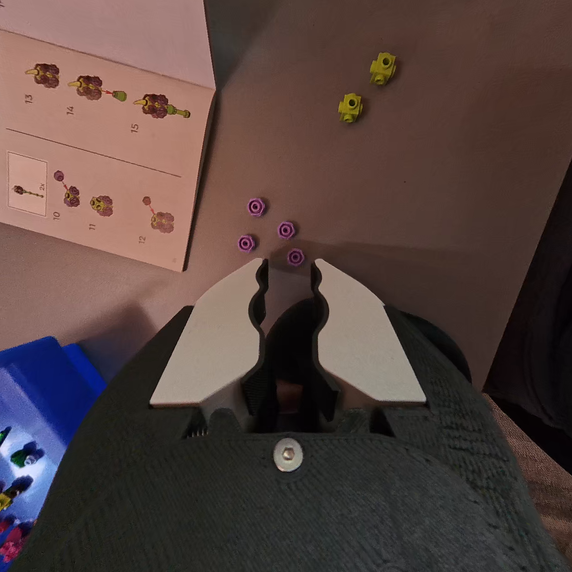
Need depth of the grey table located at (413, 192) from the camera. Answer in inches.
=> 5.4 inches.
For the log: distance between the grey table located at (413, 192) and pixel (188, 486), in inches?
=> 6.1 inches.
camera to pixel (43, 479) distance pls
Answer in inches.
=> 7.5 inches.
Estimate the true distance between pixel (368, 81) and pixel (91, 54). Answer in inches.
=> 5.8 inches.
Determine whether pixel (435, 464) is located at a distance greater than 3.7 inches from the camera. True or false?
=> False.
